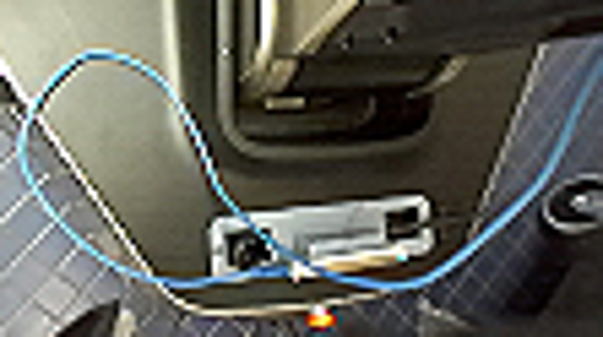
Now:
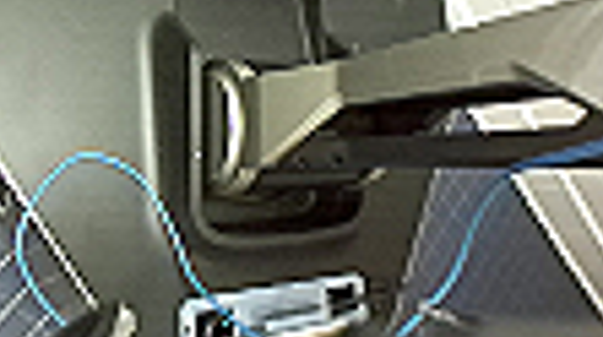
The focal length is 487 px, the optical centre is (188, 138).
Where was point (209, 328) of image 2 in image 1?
[241, 246]
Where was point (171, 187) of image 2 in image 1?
[197, 91]
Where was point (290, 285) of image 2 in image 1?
[340, 205]
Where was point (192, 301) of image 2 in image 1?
[221, 220]
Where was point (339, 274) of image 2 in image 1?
[400, 195]
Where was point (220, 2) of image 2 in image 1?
out of view
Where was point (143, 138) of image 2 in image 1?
[165, 34]
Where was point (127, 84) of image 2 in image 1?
out of view
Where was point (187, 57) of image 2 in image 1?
out of view
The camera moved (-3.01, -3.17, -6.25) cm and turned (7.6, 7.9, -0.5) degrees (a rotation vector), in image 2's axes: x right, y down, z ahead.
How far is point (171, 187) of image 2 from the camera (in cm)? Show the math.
In image 1: (197, 91)
Lens distortion: small
With the camera's turn undone = (197, 91) rotated by (-7.6, -7.9, 0.5) degrees = (130, 156)
Parallax in x = 130 - 171 = -41 px
Pixels from centre = 130 - 188 = -58 px
Depth = (focal length · move right - pixels from centre · move ahead) / parallax = (487 · (-3.01) - (-58) · (-6.25)) / (-41) = (-1465.87 - 362.5) / (-41) = -1828.37 / (-41) = 44.6 cm
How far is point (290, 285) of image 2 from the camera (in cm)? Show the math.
In image 1: (340, 205)
Lens distortion: small
With the camera's turn undone = (340, 205) rotated by (-7.6, -7.9, 0.5) degrees = (271, 270)
Parallax in x = 271 - 290 = -19 px
Pixels from centre = 271 - 188 = 83 px
Depth = (focal length · move right - pixels from centre · move ahead) / parallax = (487 · (-3.01) - 83 · (-6.25)) / (-19) = (-1465.87 - (-518.75)) / (-19) = -947.12 / (-19) = 49.8 cm
